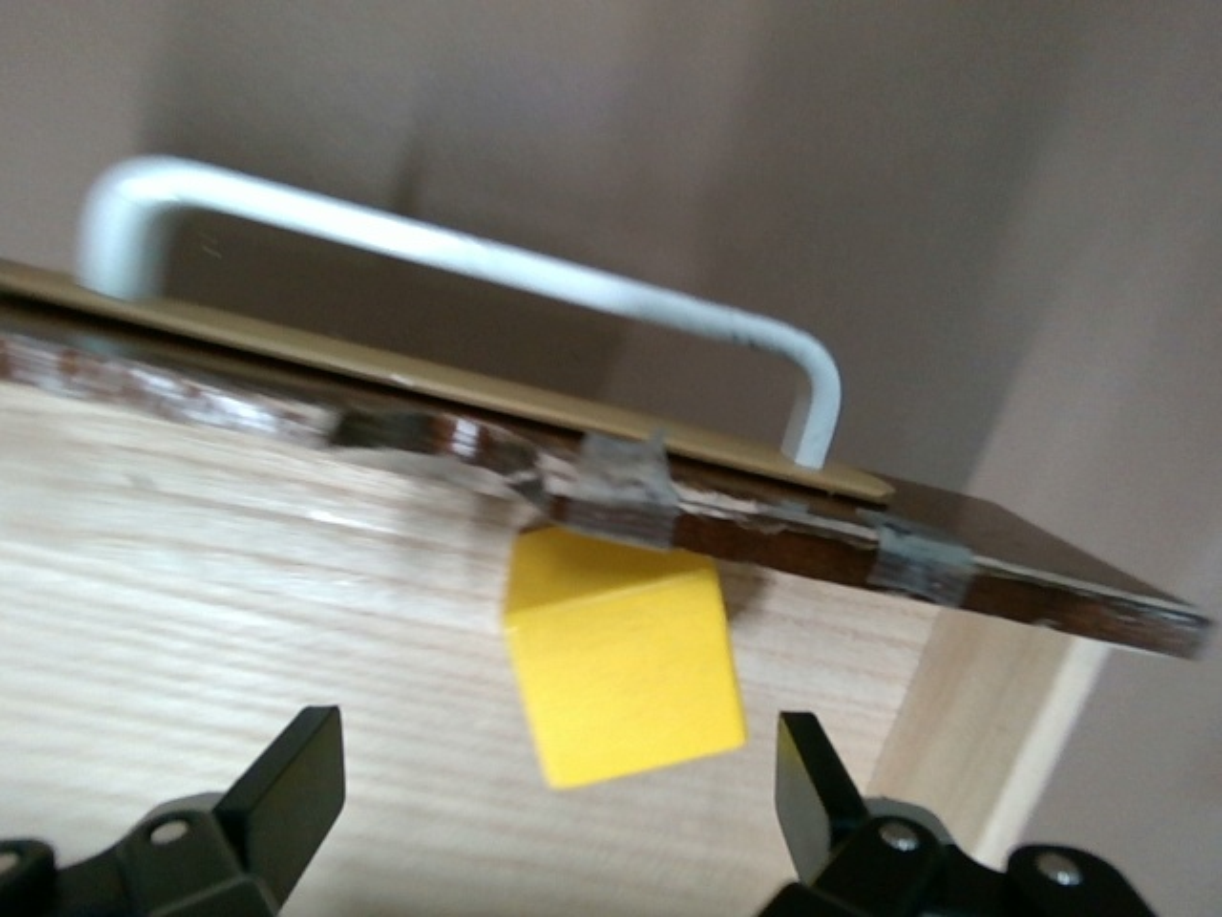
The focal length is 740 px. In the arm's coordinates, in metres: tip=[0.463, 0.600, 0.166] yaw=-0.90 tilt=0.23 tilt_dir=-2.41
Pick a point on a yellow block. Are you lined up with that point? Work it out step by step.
Yellow block: at (621, 660)
Going straight down, the gripper lands at: (570, 666)
Offset right in the picture ≈ 0.013 m
Offset up in the picture ≈ 0.001 m
Picture right, in the arm's axes = (cos(yaw), sin(yaw)) = (cos(-0.90), sin(-0.90)) = (0.622, -0.783)
Picture up, in the arm's axes = (-sin(yaw), cos(yaw)) = (0.783, 0.622)
Move = offset right · picture right + offset up · picture up = 0.013 · (0.622, -0.783) + 0.001 · (0.783, 0.622) = (0.009, -0.010) m
Target = tip + move = (0.463, 0.600) + (0.009, -0.010) = (0.472, 0.590) m
Distance to move = √(0.009² + (-0.010)²) = 0.013 m
Lined up (within 0.02 m)? 0.013 < 0.02, so yes
